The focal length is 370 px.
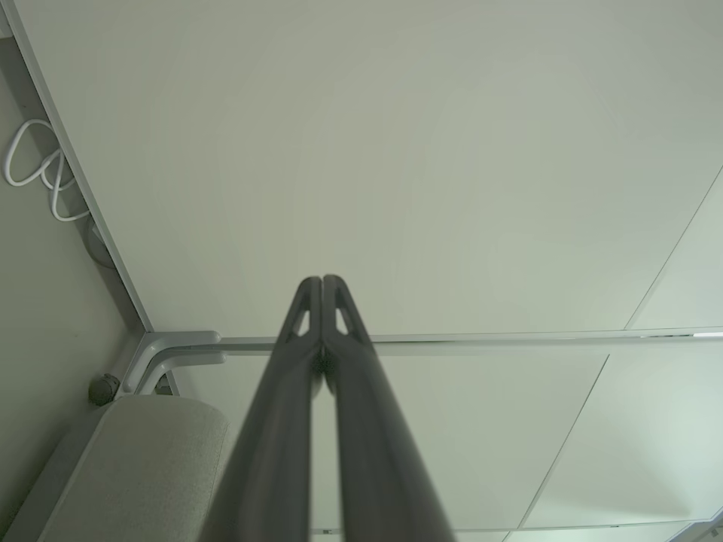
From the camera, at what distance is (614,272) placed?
0.829m

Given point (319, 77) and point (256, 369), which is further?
point (256, 369)

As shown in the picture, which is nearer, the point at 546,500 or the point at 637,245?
the point at 637,245

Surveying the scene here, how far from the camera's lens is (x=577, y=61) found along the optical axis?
22.69 inches

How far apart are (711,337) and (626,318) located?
0.231m

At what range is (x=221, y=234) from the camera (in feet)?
2.356

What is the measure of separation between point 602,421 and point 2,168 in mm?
1548

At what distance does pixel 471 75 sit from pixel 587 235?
0.416 meters

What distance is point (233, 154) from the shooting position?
62.4 centimetres

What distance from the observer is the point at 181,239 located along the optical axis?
71.8 cm

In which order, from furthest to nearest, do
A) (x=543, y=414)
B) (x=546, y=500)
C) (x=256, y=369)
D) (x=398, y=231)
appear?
(x=546, y=500)
(x=543, y=414)
(x=256, y=369)
(x=398, y=231)

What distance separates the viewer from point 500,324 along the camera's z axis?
2.993ft

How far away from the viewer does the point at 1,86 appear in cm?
53.4

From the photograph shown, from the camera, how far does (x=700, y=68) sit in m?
0.588

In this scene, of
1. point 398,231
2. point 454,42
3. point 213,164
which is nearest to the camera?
point 454,42

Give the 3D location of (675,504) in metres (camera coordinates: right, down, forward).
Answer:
(1.239, 0.925, 1.495)

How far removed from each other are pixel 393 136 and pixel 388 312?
1.340 ft

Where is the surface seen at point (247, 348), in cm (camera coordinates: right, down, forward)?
(-28.5, 19.3, 91.5)

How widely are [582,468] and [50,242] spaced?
1.650 metres

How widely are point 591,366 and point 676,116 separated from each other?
0.624 metres

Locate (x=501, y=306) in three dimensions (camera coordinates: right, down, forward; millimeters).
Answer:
(323, 80, 876)

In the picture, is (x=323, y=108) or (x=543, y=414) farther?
(x=543, y=414)

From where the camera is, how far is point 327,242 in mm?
747
